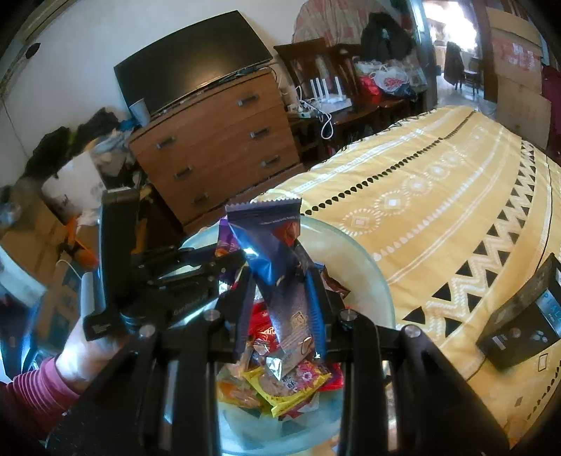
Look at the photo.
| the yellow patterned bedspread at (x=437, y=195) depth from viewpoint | 41.1 centimeters |
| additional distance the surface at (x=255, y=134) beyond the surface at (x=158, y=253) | 83.0 centimeters |
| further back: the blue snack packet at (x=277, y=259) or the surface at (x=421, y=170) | the surface at (x=421, y=170) |
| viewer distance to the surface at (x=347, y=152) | 61.3 centimeters |
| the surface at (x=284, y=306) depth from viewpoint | 11.5 centimeters |
